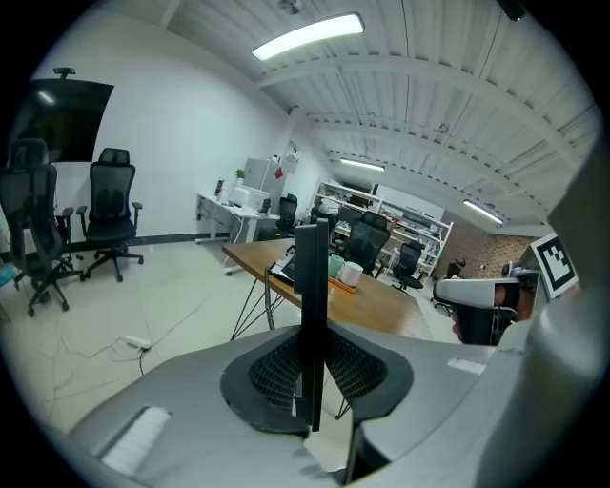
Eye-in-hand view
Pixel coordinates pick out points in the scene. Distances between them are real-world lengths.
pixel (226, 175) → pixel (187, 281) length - 1.6 m.
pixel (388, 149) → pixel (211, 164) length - 3.4 m.
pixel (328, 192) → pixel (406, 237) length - 2.6 m.
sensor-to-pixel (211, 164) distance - 1.7 m.
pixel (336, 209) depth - 2.1 m.
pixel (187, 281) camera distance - 1.1 m.
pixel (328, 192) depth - 4.3 m.
